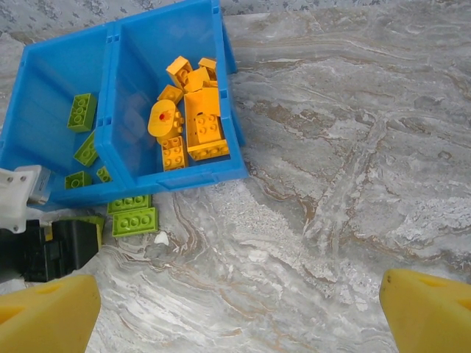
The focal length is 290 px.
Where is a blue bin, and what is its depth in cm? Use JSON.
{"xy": [116, 60], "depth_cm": 37.6}
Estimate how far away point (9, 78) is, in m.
0.593
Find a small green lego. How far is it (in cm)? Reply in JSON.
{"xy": [81, 118], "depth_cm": 47.2}
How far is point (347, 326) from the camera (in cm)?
30.7
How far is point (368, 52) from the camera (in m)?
0.429
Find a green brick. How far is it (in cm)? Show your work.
Position in the image: (140, 220)
Edge pixels: (132, 210), (136, 234)
Apparent size = sqrt((136 - 132)**2 + (234 - 210)**2) = 24 px
Physical size ~ 3.5 cm
Distance from the camera = focal length * physical size / apparent size = 290 * 3.5 / 24 = 42.3 cm
